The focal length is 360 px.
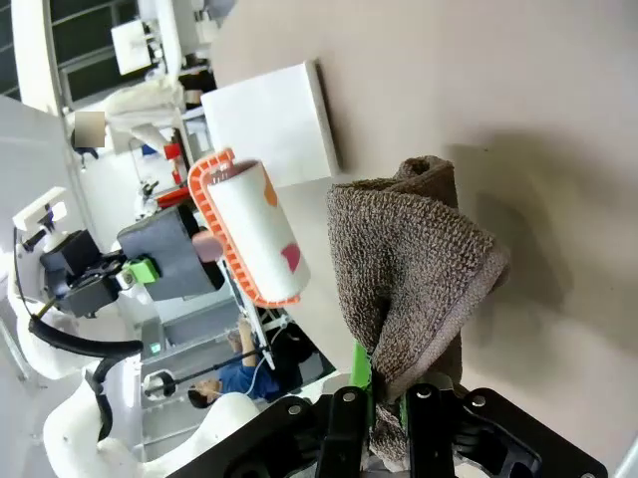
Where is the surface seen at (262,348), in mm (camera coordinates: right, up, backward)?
(-345, -666, -2394)

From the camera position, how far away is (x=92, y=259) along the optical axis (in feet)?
1.165

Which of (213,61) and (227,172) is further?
(213,61)

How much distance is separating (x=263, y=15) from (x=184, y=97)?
1856 mm

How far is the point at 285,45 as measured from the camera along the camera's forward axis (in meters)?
0.330

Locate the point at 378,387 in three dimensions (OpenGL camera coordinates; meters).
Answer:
(0.021, -0.045, -0.112)

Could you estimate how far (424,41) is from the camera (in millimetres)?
171

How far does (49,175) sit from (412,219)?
461.2 cm

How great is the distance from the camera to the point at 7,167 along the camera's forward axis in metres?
2.408

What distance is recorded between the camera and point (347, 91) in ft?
0.859

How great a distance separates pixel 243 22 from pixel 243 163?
301mm

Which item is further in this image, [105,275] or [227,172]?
[105,275]

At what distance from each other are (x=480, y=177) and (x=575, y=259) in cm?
6.5

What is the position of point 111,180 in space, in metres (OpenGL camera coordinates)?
(-2.576, 0.884, -4.087)

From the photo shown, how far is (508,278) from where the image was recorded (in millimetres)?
177

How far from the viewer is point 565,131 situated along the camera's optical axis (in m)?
0.117

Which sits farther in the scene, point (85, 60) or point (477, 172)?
point (85, 60)

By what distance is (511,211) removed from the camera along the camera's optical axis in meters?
0.162

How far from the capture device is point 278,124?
305 millimetres

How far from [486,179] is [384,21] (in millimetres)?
117

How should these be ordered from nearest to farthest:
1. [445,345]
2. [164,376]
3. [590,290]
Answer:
[445,345], [590,290], [164,376]

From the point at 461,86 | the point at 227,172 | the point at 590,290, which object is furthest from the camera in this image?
the point at 227,172

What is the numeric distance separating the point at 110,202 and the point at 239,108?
461.5 cm
